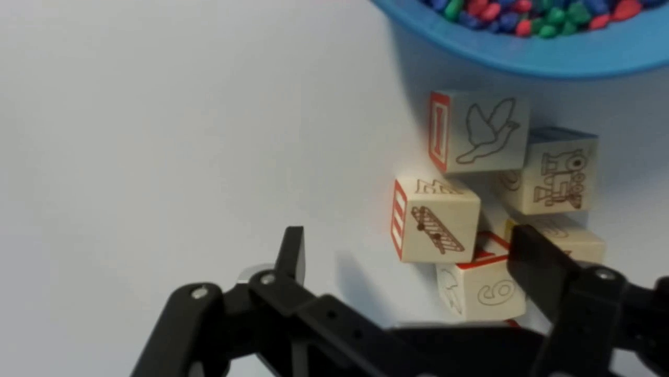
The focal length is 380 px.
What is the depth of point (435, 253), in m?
0.159
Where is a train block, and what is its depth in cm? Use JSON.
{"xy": [561, 175], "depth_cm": 15.1}
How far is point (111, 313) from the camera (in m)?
0.203
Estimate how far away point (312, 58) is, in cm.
16.1
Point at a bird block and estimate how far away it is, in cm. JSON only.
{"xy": [489, 134], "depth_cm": 14.4}
